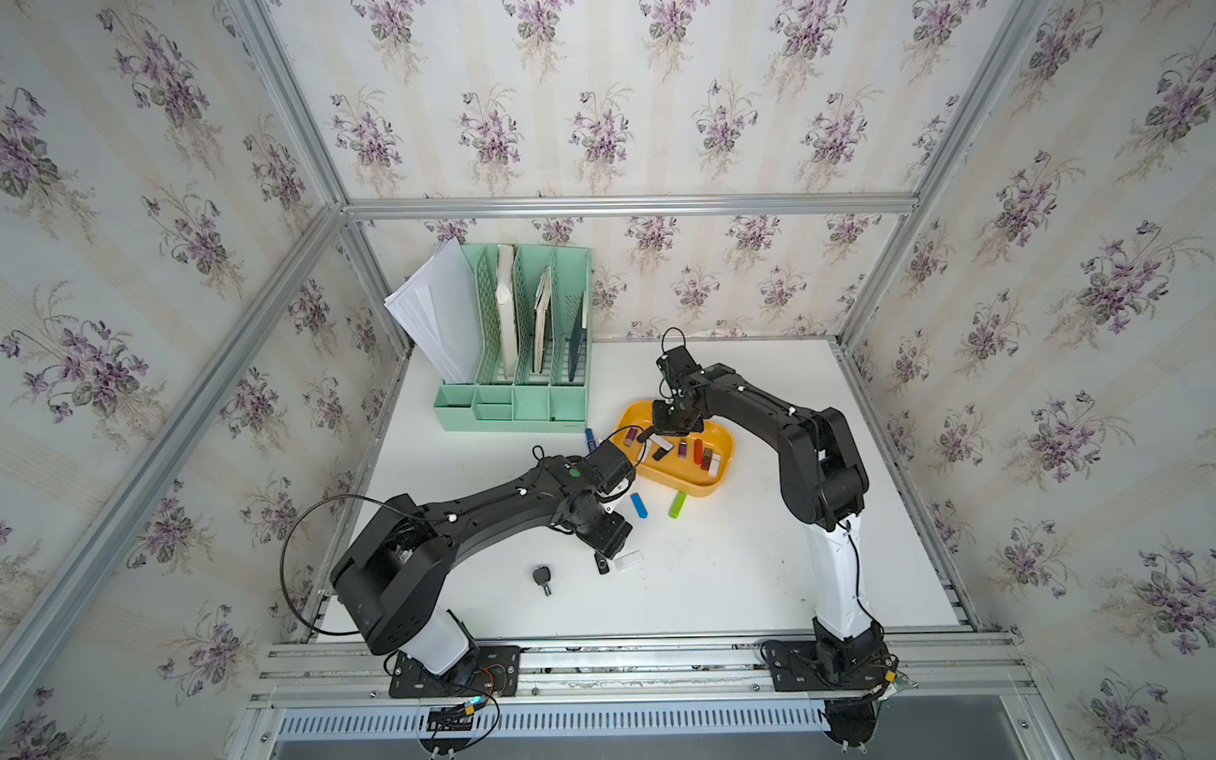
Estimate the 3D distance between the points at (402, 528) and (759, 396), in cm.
48.9
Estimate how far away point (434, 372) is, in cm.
100.9
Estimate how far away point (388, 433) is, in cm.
104.7
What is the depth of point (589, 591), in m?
0.833
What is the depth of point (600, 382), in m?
1.148
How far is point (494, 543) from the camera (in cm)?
52.4
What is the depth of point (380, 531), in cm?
45.5
